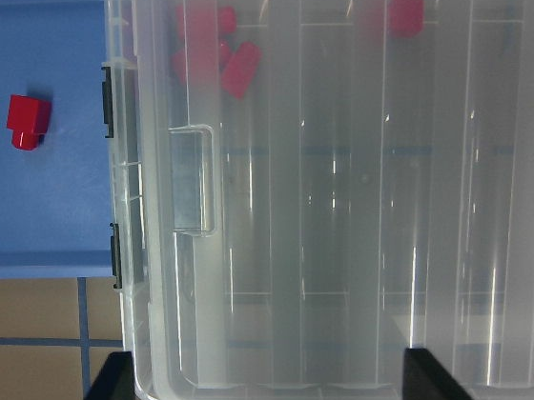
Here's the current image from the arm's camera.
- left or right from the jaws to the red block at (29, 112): left
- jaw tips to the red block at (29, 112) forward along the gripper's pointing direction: 32 centimetres
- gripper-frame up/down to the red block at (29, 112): 11 centimetres up
